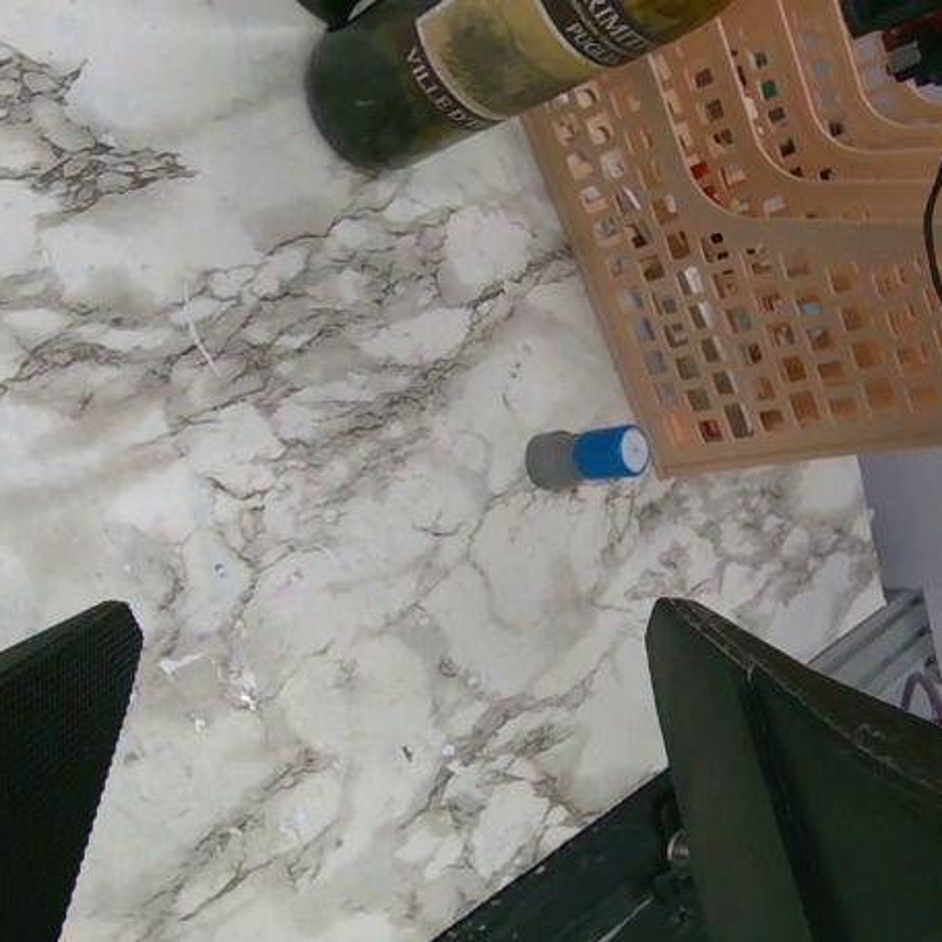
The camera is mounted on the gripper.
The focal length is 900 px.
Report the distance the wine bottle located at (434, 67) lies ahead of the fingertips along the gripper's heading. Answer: About 0.286 m.
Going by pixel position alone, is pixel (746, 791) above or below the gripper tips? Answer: Below.
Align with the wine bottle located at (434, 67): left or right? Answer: Right.
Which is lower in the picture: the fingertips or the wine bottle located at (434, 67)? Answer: The fingertips.
